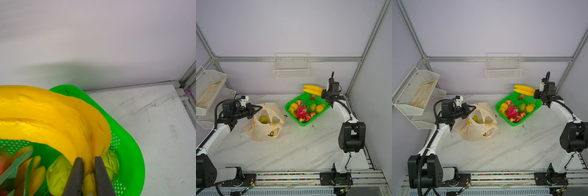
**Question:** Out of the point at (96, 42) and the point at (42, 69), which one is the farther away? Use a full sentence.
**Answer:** When the point at (96, 42) and the point at (42, 69) are compared by camera distance, the farther is the point at (42, 69).

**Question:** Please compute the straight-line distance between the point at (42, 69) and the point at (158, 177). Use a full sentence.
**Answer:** The Euclidean distance from the point at (42, 69) to the point at (158, 177) measures 38.0 centimetres.

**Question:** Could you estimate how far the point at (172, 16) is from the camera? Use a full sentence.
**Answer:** From where the picture was taken, the point at (172, 16) is about 24.2 centimetres away.

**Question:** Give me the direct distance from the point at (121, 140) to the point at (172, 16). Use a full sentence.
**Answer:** In the real scene, the point at (121, 140) and the point at (172, 16) are separated by 25.1 centimetres, point to point.

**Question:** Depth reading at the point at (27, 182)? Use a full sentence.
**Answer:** The camera sees the point at (27, 182) at a depth of 21.3 centimetres.

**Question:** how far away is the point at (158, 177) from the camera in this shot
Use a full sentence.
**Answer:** The estimated depth of the point at (158, 177) from the camera is 27.8 centimetres.

